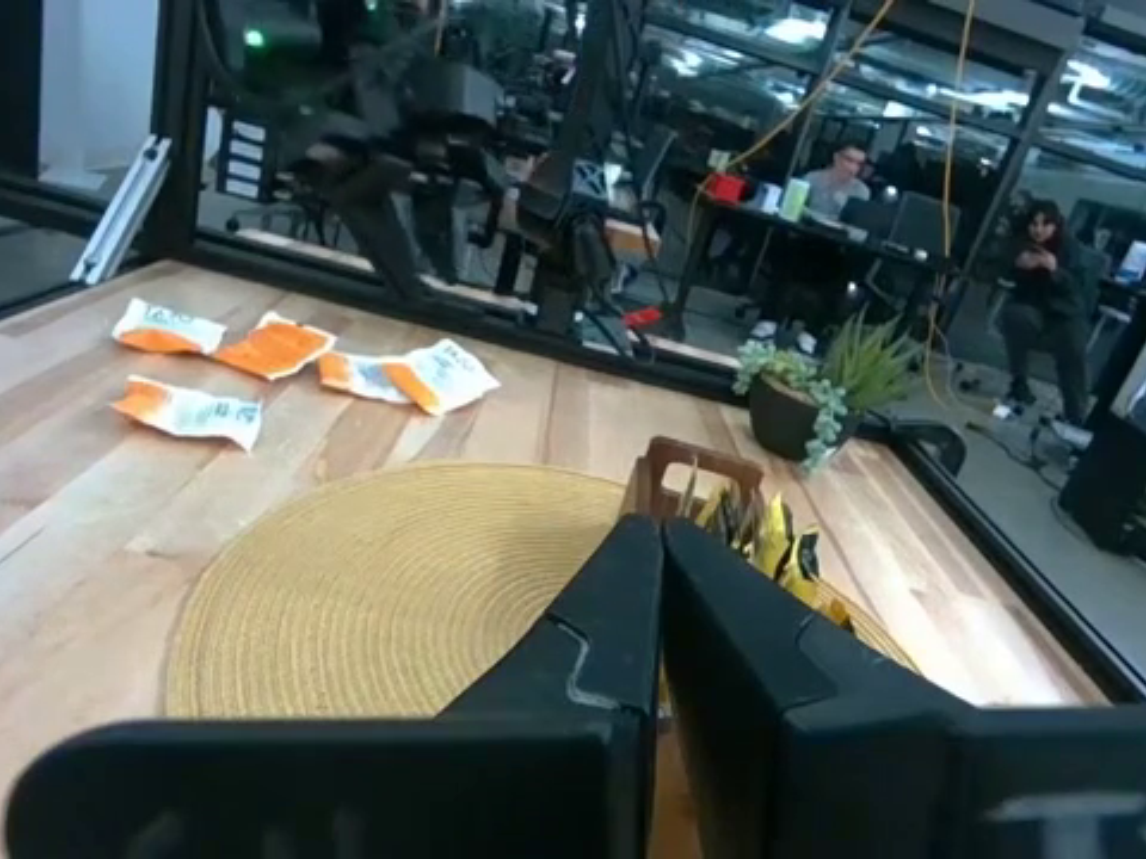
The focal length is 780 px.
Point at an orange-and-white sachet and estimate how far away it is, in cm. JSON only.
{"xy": [185, 413], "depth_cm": 46.0}
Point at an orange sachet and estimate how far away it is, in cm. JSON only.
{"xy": [285, 344], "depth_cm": 57.4}
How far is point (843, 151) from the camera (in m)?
3.846
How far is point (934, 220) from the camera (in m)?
3.729
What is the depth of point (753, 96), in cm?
377.8
